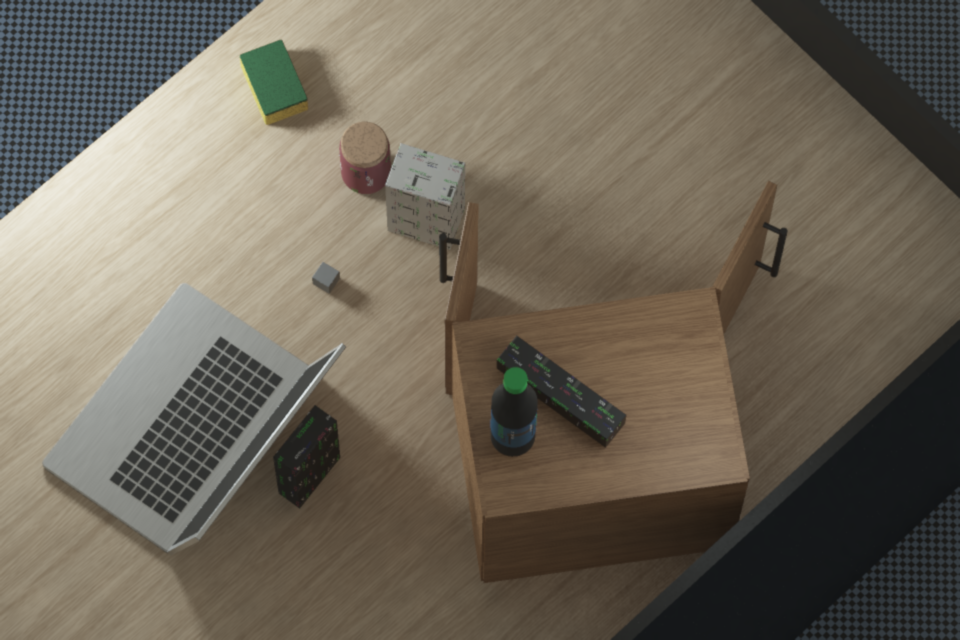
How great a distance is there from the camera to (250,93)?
5431 mm

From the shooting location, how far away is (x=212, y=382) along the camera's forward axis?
17.267 feet

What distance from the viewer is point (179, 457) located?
17.140ft

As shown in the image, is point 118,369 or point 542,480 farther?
point 118,369

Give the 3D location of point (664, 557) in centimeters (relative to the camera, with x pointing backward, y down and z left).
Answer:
(-519.1, 33.3, -25.9)

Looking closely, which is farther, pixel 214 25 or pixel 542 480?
pixel 214 25

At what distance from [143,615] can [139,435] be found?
10.27 inches

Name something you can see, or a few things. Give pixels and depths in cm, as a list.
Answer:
- laptop (183,420): 524.4 cm
- box (307,456): 506.2 cm

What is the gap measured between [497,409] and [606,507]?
243 millimetres

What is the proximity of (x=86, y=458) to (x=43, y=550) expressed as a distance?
0.14m

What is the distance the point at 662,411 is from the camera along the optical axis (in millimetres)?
4936

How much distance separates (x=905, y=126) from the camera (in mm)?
5353

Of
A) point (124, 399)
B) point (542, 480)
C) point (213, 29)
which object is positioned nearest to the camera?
point (542, 480)

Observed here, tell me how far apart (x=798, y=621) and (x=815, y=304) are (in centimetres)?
76.5

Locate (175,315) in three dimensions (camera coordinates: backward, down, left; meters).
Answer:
(-5.298, -0.006, 0.436)

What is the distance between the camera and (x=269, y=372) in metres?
5.27

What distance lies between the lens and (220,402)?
5253mm

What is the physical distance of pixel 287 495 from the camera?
17.040 ft
